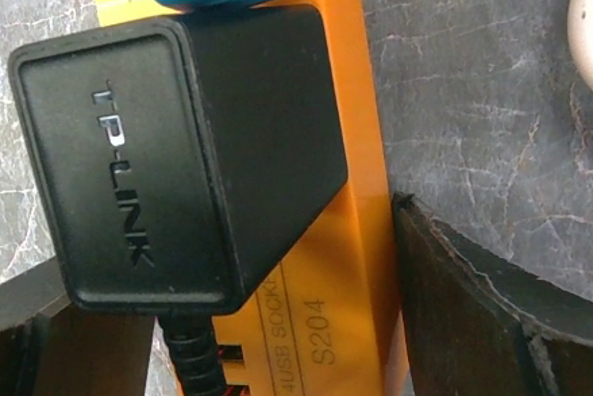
Q: If the two were slid sideways, each keeping its distance from the camera, until they overlapped in the picture, which of the black adapter or the orange socket strip would be on top?
A: The black adapter
Q: Which direction, left or right as seen in the image, should the orange socket strip be nudged to get it farther from the black adapter?
A: Right
Q: Turned a quarter turn clockwise, would the orange socket strip sit above the black adapter in the picture?
A: No
Q: If the rule is 'grab the orange socket strip unless it is closer to the camera than the black adapter', should the orange socket strip be grabbed?
A: Yes
